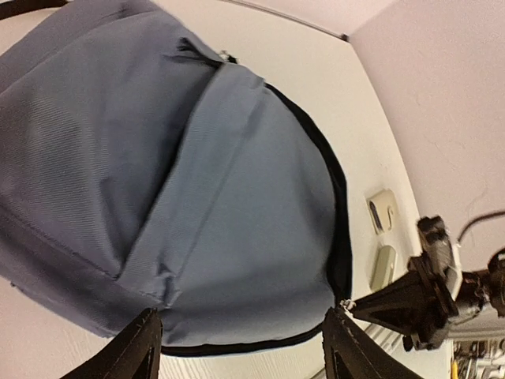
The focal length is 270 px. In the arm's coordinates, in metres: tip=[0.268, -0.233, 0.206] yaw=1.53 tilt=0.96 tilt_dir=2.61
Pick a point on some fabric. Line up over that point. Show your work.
Fabric: at (243, 317)
Spot straight below the gripper: (167, 301)
Offset right in the image ≈ 0.067 m
Offset up in the image ≈ -0.014 m
Image right, in the arm's axes = (cos(yaw), sin(yaw)) = (cos(1.53), sin(1.53)) = (0.041, 0.999)
Image up, in the arm's axes = (-sin(yaw), cos(yaw)) = (-0.999, 0.041)
Move = offset right × image right + offset up × image up = 0.067 × (0.041, 0.999) + (-0.014) × (-0.999, 0.041) = (0.017, 0.066) m
Goal = tip + move = (0.268, -0.233) + (0.017, 0.066) = (0.285, -0.167) m
Length of the move = √(0.017² + 0.066²) = 0.068 m
Already lined up (within 0.02 m)? 0.068 ≥ 0.02, so no
